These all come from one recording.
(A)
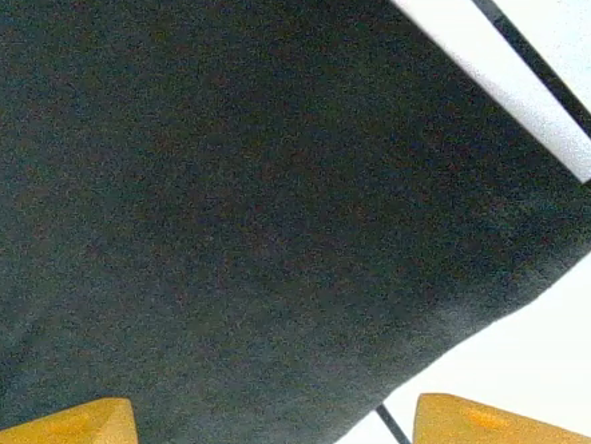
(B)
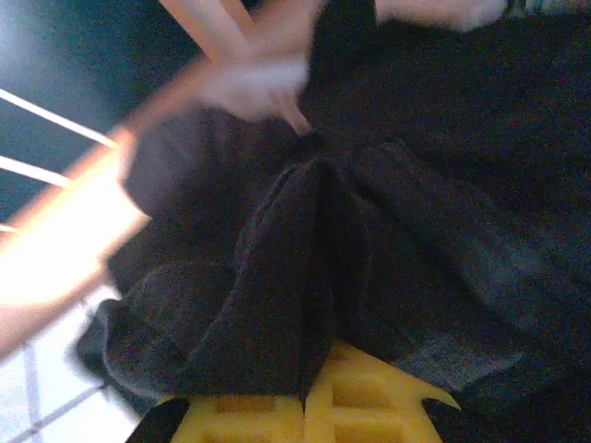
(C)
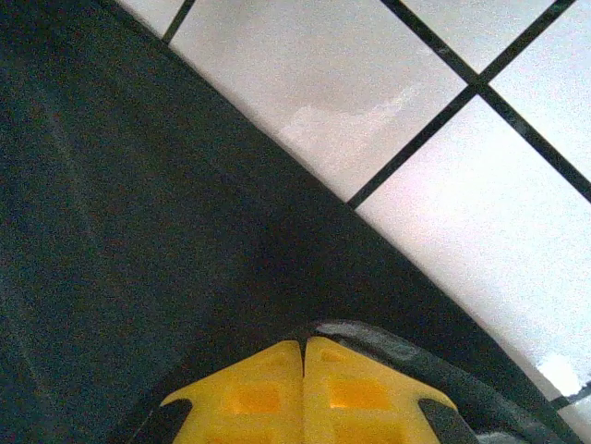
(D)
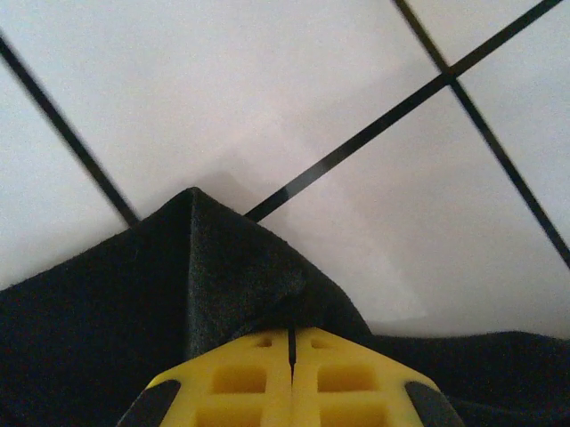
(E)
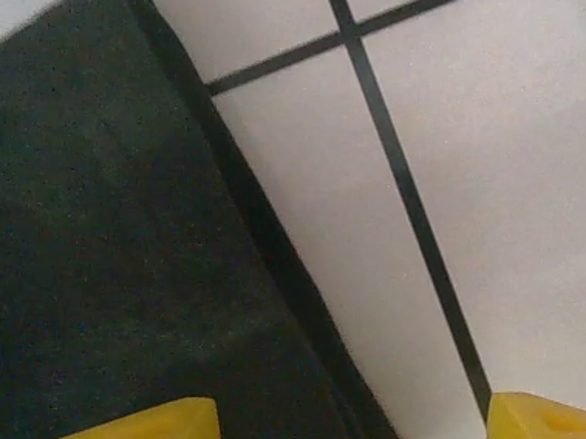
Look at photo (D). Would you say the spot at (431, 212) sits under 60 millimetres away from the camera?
no

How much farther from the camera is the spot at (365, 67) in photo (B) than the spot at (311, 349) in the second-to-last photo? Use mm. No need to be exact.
125 millimetres

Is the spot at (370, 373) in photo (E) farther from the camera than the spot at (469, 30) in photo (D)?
yes

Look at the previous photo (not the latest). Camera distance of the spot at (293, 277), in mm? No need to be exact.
89 millimetres

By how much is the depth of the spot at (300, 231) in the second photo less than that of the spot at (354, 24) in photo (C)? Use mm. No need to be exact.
49 millimetres

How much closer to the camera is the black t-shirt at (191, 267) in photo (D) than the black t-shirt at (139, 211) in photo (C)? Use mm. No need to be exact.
76 millimetres

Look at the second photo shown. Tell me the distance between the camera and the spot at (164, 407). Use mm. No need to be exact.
61 millimetres

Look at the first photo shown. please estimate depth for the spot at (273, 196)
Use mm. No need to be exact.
177 millimetres

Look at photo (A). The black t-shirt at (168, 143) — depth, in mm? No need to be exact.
186 millimetres

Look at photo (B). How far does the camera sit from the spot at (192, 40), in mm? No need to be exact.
261 millimetres

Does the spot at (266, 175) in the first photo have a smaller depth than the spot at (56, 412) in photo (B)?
yes

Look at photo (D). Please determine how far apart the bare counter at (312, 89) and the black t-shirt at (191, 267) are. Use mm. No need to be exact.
60 millimetres

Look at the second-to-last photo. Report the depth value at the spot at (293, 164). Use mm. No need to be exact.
100 millimetres

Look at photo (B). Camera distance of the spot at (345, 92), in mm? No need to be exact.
200 millimetres

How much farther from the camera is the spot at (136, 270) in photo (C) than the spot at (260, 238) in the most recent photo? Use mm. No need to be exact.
33 millimetres

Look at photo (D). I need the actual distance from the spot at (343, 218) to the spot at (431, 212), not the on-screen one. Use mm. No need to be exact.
28 millimetres

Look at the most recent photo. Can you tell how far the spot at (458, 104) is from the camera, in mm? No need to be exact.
134 millimetres

